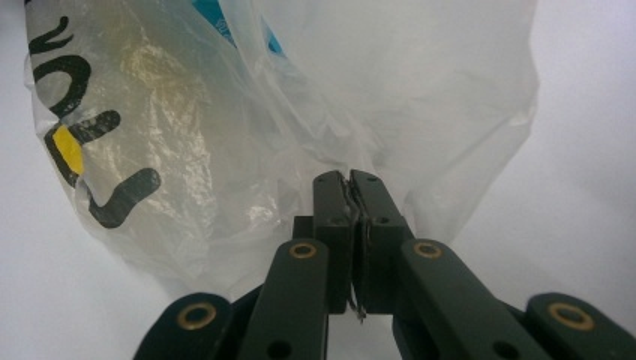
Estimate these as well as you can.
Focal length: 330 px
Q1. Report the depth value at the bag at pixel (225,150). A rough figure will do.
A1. 6 inches

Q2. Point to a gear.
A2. I don't see the gear anywhere in the frame.

